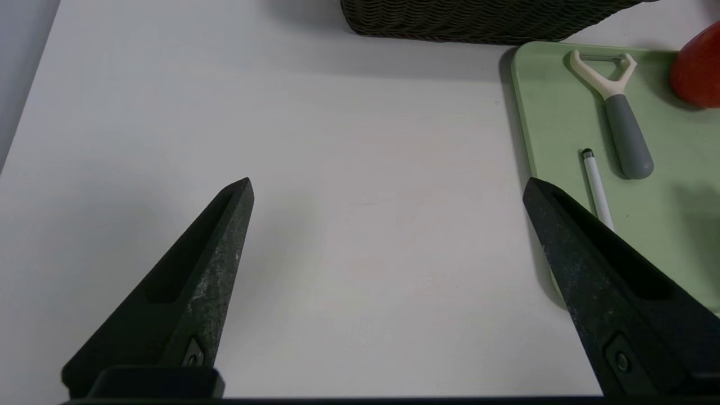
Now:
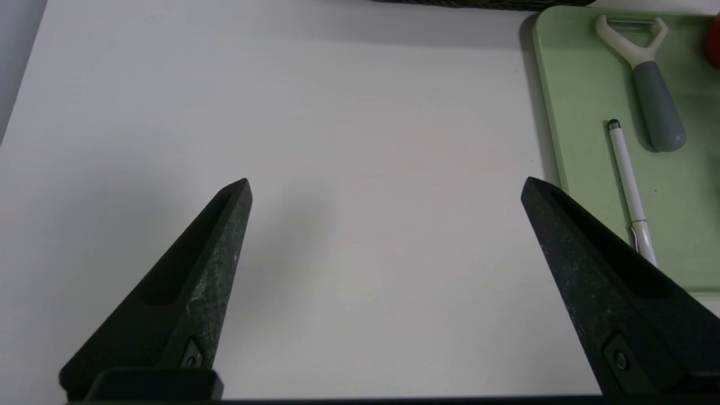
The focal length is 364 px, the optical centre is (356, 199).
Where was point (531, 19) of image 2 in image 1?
[509, 53]
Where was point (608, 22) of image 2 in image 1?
[581, 57]
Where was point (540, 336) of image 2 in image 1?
[519, 357]
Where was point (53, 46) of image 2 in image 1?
[53, 77]
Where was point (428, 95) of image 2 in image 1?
[413, 125]
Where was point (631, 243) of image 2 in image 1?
hidden
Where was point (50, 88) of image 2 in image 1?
[49, 118]
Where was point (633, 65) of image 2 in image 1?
[605, 97]
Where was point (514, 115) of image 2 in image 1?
[494, 144]
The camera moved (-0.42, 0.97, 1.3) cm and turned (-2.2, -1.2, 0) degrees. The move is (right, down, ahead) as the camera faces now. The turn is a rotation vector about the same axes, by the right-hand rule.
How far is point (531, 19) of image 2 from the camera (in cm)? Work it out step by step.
In image 1: (509, 53)
Lens distortion: small
Corrected for the turn = (509, 53) rotated by (2.2, 1.2, 0) degrees = (521, 35)
Parallax in y = 35 - 19 = 16 px
Pixels from centre = 35 - 199 = -164 px
Depth = (focal length * move down - pixels from centre * move ahead) / parallax = (364 * 0.97 - (-164) * 1.3) / 16 = (353.08 - (-213.2)) / 16 = 566.28 / 16 = 35.4 cm
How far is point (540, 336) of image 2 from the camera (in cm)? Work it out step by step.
In image 1: (519, 357)
Lens distortion: small
Corrected for the turn = (519, 357) rotated by (2.2, 1.2, 0) degrees = (526, 342)
Parallax in x = 526 - 540 = -14 px
Pixels from centre = 526 - 356 = 170 px
Depth = (focal length * move right - pixels from centre * move ahead) / parallax = (364 * (-0.42) - 170 * 1.3) / (-14) = (-152.88 - 221) / (-14) = -373.88 / (-14) = 26.7 cm
